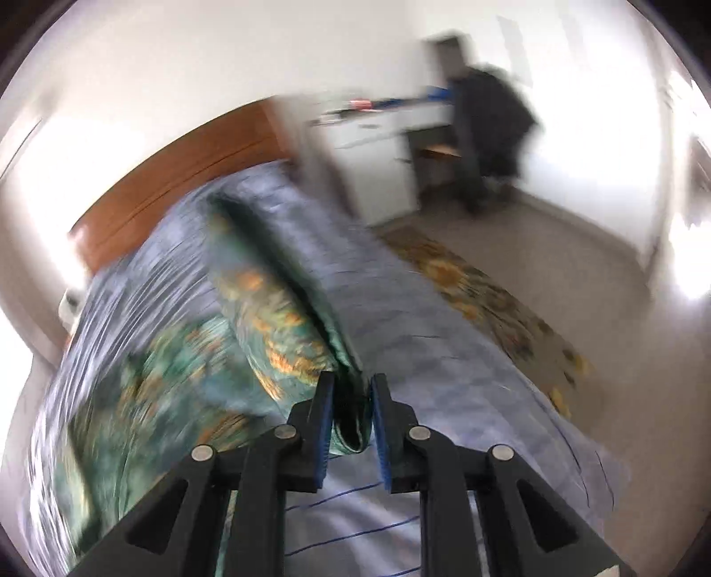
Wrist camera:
How far into the scene is point (464, 410), counting from the camera? A rough figure will do. Spell it out.
Nine inches
Compared with point (354, 92), is point (190, 391) farther from the camera? Yes or no?
No
What depth does the camera see point (505, 294) at? A rough figure will do. Spell it out.
Forty inches
How far is point (417, 170) from where the picture was taken? A rough figure will do. Spell it out.
Seventy inches
Compute the norm of the vector from point (416, 244) to point (464, 410). A rough figure will do. Spell it out.
Fifty-three inches
From this vantage point, how far off is point (561, 185)? A rough figure will do. Spell it out.
Forty-five inches
Estimate how far from the lens point (416, 244) is. A rough figure will do. Spell it out.
Fifty-eight inches
